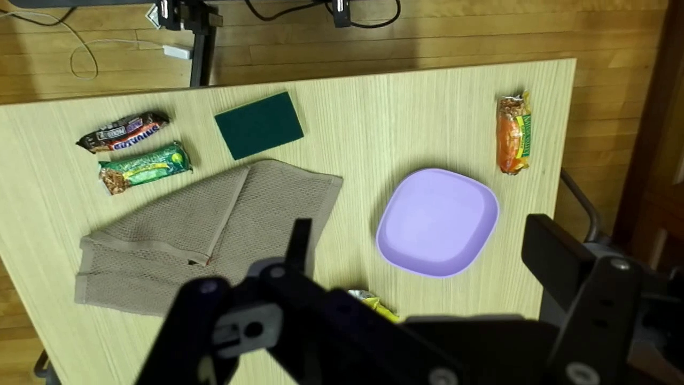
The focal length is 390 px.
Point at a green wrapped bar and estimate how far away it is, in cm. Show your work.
Pixel: (147, 169)
Edge pixels: (101, 180), (187, 156)
Apparent size = √((187 − 101)² + (180 − 156)²) = 89 px
Physical size ≈ 13.1 cm
Depth = focal length × physical size ÷ apparent size = 390 × 13.1 ÷ 89 = 57.4 cm
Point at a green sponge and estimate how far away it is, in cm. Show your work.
Pixel: (259, 125)
Edge pixels: (222, 138), (296, 113)
Apparent size = √((296 − 222)² + (138 − 113)²) = 78 px
Physical size ≈ 11.1 cm
Depth = focal length × physical size ÷ apparent size = 390 × 11.1 ÷ 78 = 55.5 cm
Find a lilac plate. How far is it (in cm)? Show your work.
Pixel: (438, 218)
Edge pixels: (414, 272), (460, 174)
Apparent size = √((460 − 414)² + (272 − 174)²) = 108 px
Physical size ≈ 18.4 cm
Depth = focal length × physical size ÷ apparent size = 390 × 18.4 ÷ 108 = 66.4 cm
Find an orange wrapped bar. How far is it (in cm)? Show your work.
Pixel: (514, 133)
Edge pixels: (514, 95), (514, 174)
Apparent size = 174 − 95 = 79 px
Physical size ≈ 12.1 cm
Depth = focal length × physical size ÷ apparent size = 390 × 12.1 ÷ 79 = 59.7 cm
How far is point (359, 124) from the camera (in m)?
0.585
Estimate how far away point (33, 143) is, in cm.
55.6
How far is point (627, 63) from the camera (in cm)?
130.7
